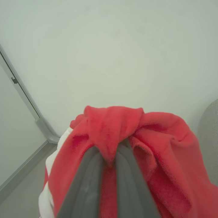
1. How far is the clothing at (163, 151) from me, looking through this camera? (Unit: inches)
3.2in
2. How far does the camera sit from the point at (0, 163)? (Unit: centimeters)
72.8cm
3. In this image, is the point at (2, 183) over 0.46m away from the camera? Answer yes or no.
yes
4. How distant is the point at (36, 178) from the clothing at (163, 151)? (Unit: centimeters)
90.4cm
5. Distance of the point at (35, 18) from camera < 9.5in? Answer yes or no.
no
